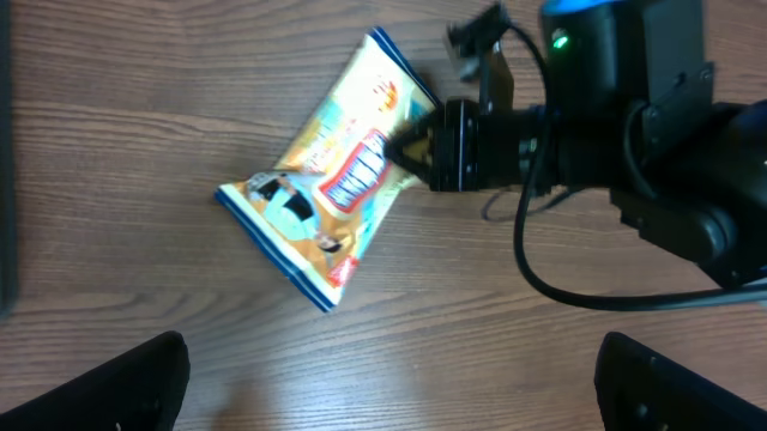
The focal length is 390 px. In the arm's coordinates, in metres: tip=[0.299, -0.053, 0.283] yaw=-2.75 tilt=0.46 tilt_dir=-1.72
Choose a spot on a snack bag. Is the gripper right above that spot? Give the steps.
Snack bag: pixel (309, 207)
Going straight down, the gripper lands at: (309, 235)
Offset right in the image ≈ 0.000 m
Offset up in the image ≈ 0.025 m
Image right, in the arm's axes = (cos(yaw), sin(yaw)) = (cos(-2.75), sin(-2.75)) = (-0.924, -0.382)
Image up, in the arm's axes = (-sin(yaw), cos(yaw)) = (0.382, -0.924)
Move = offset right * image right + offset up * image up = 0.000 * (-0.924, -0.382) + 0.025 * (0.382, -0.924) = (0.010, -0.023) m
Target = tip + move = (0.299, -0.053) + (0.010, -0.023) = (0.309, -0.076) m
Distance to move = sqrt(0.010^2 + (-0.023)^2) = 0.025 m
Lined up (within 0.02 m)? 0.025 >= 0.02, so no
